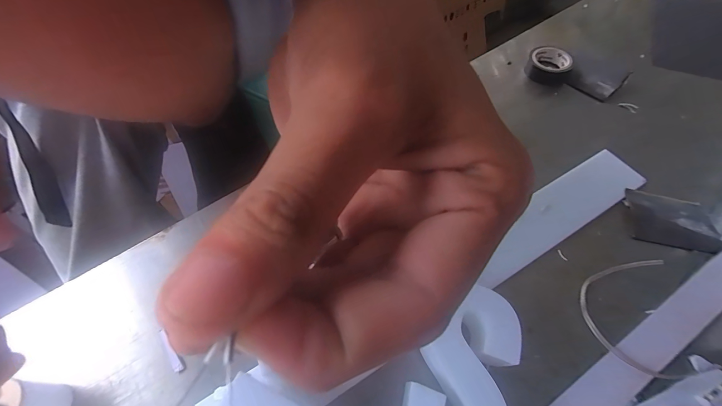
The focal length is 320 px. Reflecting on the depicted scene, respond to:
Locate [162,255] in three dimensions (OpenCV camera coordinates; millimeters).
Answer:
(-185, 49, 300)

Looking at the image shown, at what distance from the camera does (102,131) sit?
34.6 centimetres

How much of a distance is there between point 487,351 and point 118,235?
43.6 cm

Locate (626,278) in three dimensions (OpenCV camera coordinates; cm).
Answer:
(23.3, 6.6, 28.3)

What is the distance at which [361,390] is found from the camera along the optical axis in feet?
0.740

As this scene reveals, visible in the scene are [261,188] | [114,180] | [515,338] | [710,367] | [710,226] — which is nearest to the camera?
[261,188]

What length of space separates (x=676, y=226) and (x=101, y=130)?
1.913 ft

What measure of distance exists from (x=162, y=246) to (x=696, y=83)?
26.44 inches

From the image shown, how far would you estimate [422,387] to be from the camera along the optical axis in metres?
0.203

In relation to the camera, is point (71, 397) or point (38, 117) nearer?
point (71, 397)

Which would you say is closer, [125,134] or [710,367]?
[710,367]

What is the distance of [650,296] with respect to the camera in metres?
0.270

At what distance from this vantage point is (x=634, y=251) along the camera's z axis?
299 mm

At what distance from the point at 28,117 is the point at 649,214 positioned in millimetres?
616

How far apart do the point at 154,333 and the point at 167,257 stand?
66mm

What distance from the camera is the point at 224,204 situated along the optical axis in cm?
31.5

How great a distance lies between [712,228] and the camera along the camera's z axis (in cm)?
29.7

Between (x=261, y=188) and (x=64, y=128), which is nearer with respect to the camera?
(x=261, y=188)

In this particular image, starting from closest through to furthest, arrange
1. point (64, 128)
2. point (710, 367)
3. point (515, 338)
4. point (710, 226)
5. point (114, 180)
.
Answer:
1. point (515, 338)
2. point (710, 367)
3. point (710, 226)
4. point (64, 128)
5. point (114, 180)

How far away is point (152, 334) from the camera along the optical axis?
0.894ft

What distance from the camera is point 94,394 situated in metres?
0.242

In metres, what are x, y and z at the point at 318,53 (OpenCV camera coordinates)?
(-0.009, -0.033, 0.071)

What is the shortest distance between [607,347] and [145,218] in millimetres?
518
